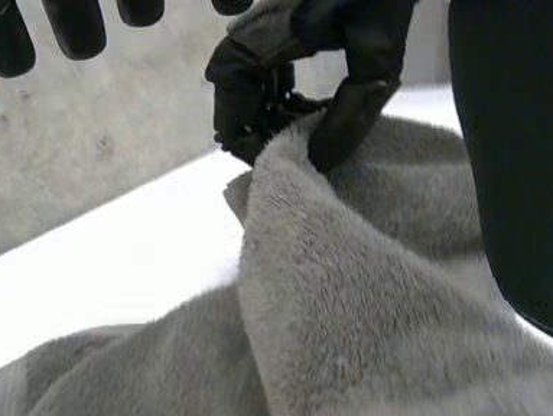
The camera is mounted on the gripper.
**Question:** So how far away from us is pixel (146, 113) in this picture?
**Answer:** approximately 81.5 centimeters

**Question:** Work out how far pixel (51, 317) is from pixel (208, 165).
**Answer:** approximately 37.1 centimeters

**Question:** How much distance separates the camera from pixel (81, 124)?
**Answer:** approximately 74.8 centimeters

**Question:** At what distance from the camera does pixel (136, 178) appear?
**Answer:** approximately 81.2 centimeters

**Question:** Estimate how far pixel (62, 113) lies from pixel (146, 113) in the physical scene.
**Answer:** approximately 12.6 centimeters

